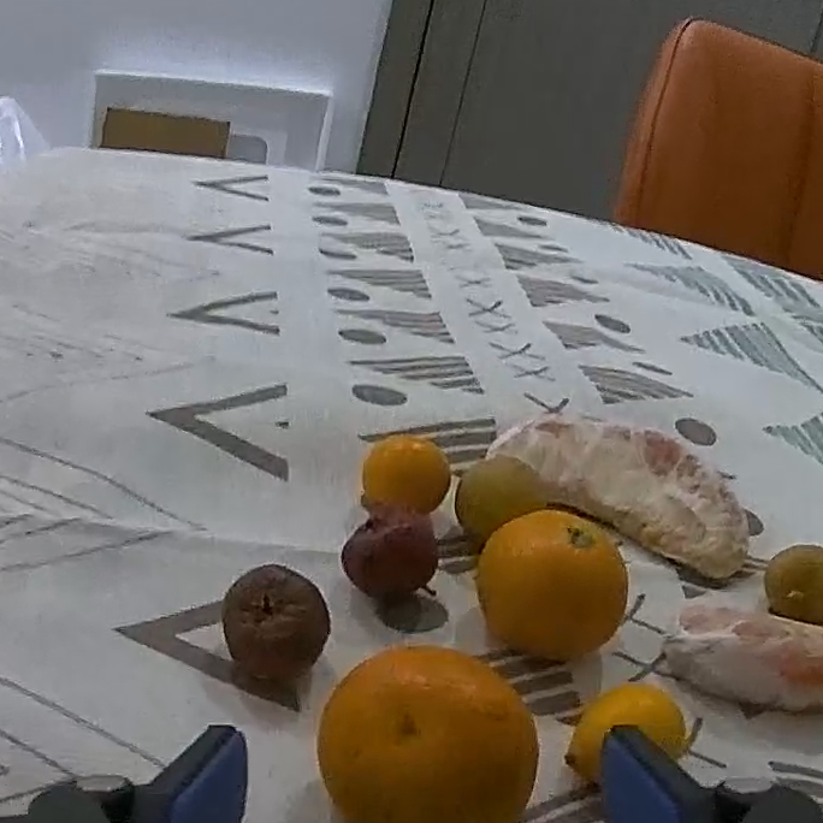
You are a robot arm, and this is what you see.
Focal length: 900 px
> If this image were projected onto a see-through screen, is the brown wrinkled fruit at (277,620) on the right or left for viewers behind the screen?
right
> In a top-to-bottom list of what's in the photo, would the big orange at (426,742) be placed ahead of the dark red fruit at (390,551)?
no
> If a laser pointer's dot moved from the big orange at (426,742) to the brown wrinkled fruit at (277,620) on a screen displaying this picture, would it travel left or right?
left
